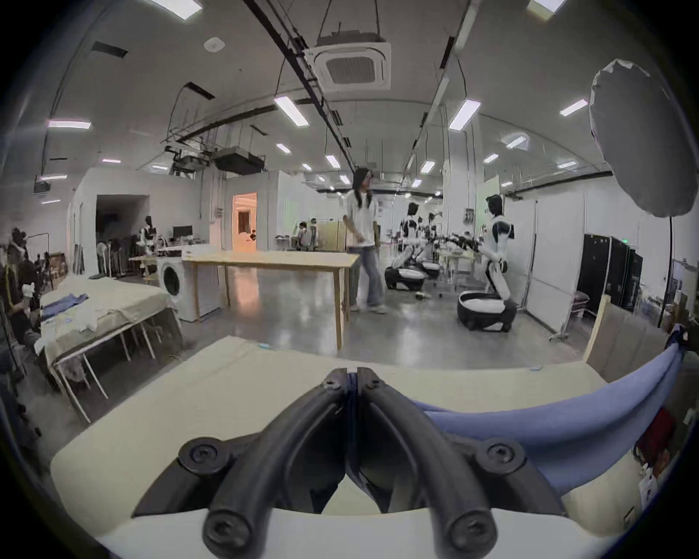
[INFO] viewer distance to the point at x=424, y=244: 3.43 m.
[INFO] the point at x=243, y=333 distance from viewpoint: 1.84 m.
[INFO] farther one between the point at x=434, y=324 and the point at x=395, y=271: The point at x=395, y=271.
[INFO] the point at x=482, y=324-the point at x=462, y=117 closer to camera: The point at x=482, y=324.
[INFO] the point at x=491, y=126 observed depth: 4.39 m.
